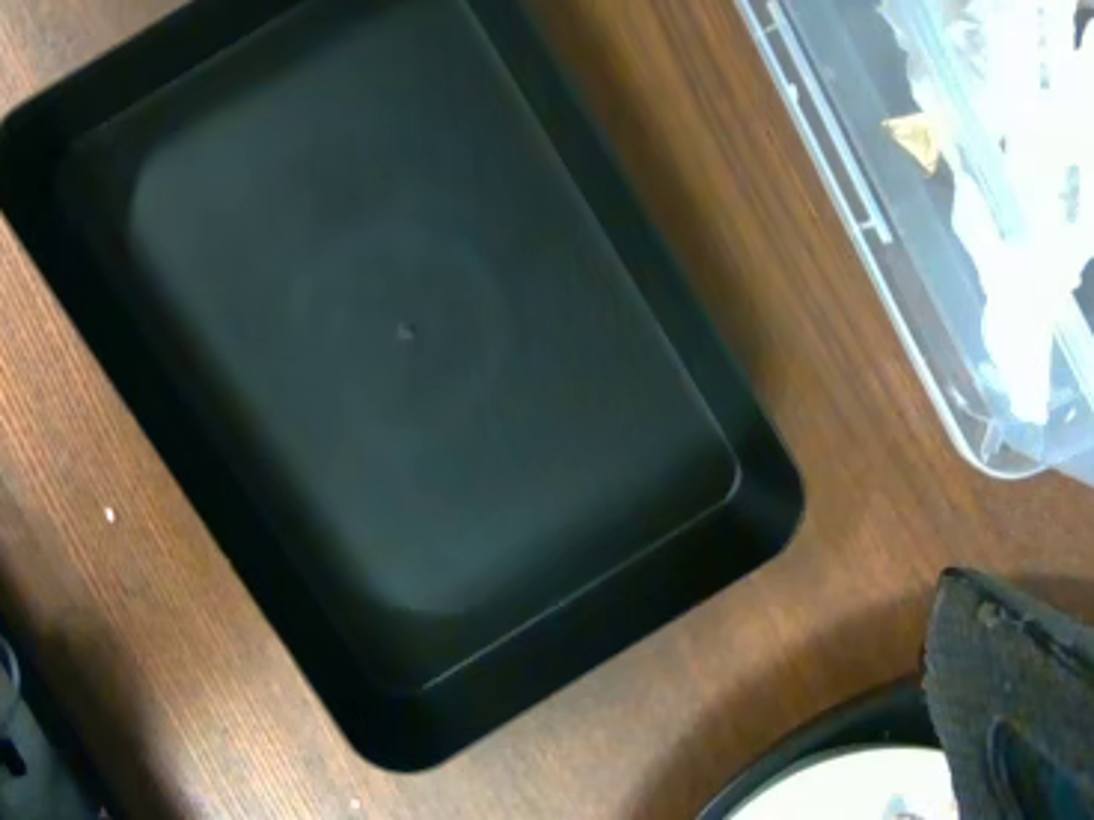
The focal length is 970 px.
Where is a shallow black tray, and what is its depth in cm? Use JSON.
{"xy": [316, 197], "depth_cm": 36.4}
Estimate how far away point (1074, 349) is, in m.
0.285
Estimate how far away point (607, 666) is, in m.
0.383
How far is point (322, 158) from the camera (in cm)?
36.3
